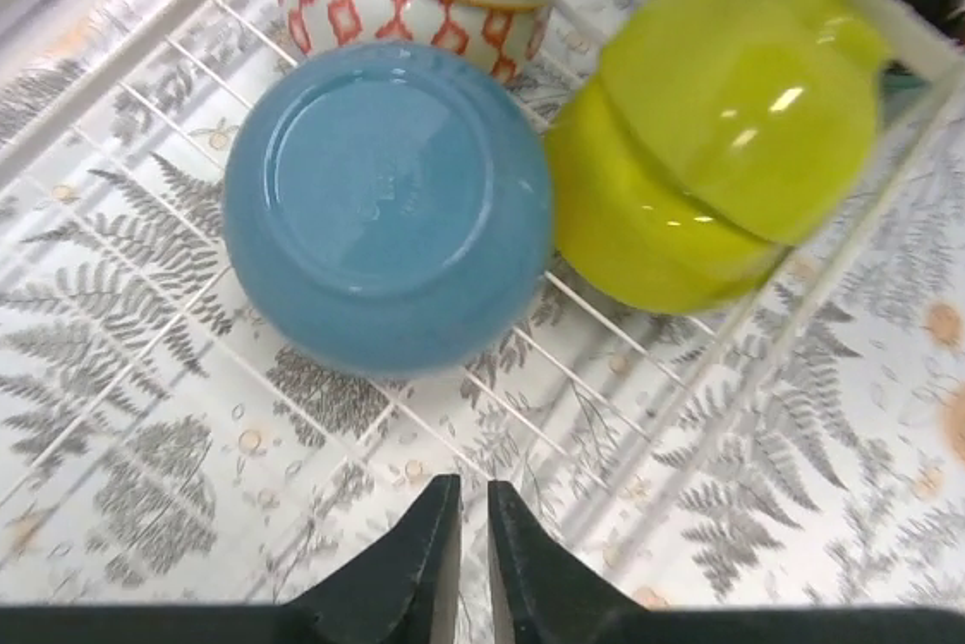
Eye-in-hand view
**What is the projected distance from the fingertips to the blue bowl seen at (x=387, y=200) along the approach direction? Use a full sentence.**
Looking down the gripper's axis, the fingertips are behind the blue bowl seen at (x=387, y=200) by 9.6 centimeters.

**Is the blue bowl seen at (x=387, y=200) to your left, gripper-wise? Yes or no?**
yes

